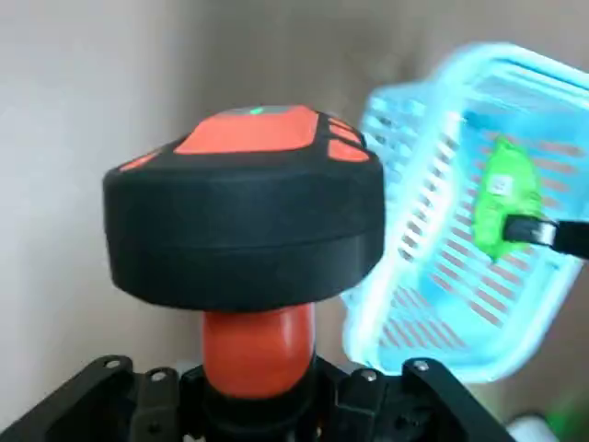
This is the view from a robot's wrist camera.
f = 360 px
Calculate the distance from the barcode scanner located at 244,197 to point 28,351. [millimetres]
511 millimetres.
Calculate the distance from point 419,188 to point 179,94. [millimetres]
262 millimetres.
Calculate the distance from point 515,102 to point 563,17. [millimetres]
194 millimetres.
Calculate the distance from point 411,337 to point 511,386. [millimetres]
448 millimetres.
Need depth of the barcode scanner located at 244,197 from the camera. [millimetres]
67 millimetres.
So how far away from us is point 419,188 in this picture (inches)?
11.3 inches.
